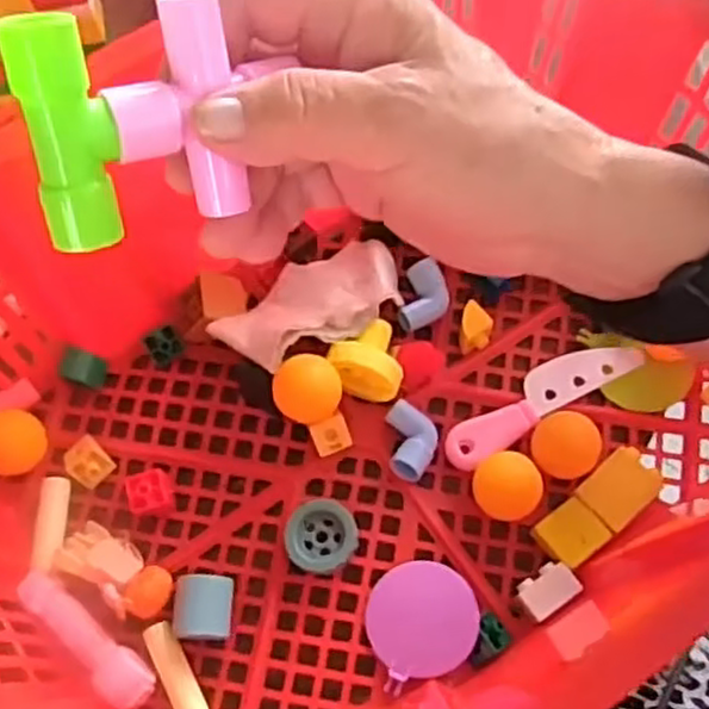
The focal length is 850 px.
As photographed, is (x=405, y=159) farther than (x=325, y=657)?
No

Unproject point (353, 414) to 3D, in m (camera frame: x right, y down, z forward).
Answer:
(-0.001, 0.035, 0.479)

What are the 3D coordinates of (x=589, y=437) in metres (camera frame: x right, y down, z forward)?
(0.126, 0.046, 0.452)

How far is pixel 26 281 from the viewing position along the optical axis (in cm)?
45.5

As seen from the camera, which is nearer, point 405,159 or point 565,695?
point 405,159

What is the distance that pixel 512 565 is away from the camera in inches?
17.57

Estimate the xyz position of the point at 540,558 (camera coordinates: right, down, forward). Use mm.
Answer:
(100, 111, 446)

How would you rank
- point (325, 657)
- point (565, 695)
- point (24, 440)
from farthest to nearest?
point (24, 440)
point (325, 657)
point (565, 695)

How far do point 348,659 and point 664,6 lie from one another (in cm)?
35.3

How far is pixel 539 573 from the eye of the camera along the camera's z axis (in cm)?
43.8

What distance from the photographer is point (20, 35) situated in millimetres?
212

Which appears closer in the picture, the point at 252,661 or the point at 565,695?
the point at 565,695

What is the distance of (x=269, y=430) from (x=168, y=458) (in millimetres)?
59

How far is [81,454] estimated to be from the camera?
1.574 feet

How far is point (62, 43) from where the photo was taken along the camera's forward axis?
216 mm

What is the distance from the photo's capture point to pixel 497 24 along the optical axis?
1.639 ft

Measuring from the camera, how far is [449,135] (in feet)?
0.74

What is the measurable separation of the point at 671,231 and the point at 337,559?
0.26m

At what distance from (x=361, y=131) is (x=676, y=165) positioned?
8.8 centimetres

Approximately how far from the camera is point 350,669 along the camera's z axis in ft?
1.40

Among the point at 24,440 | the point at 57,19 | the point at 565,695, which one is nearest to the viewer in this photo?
the point at 57,19

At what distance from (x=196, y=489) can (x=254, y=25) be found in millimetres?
287

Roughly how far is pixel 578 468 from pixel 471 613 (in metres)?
0.10
